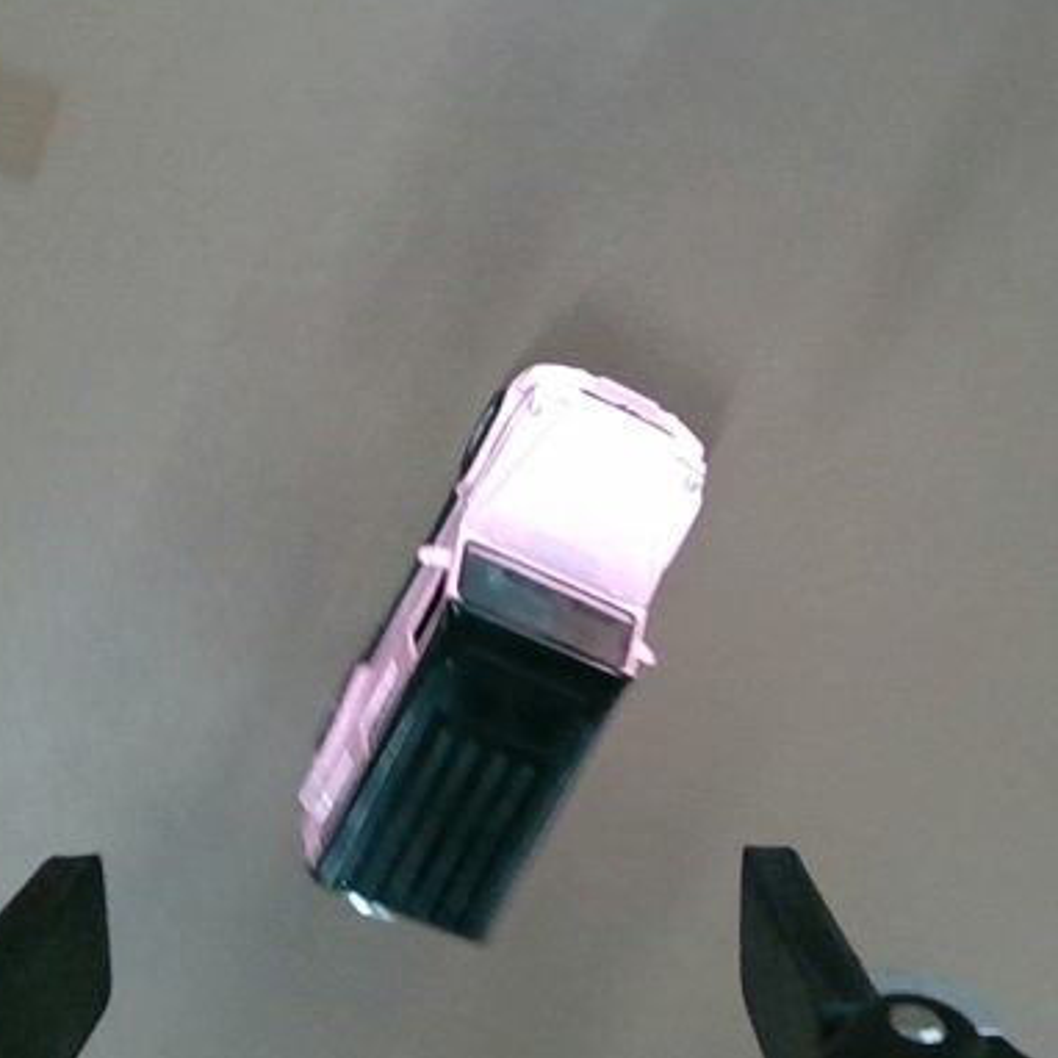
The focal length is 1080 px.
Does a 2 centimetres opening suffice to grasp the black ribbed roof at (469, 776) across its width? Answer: no
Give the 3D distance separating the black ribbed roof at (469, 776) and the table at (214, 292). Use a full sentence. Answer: The distance of the black ribbed roof at (469, 776) from the table at (214, 292) is about 12.3 centimetres.
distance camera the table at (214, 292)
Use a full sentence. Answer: Seen from the camera, the table at (214, 292) lies at a depth of 24.7 centimetres.
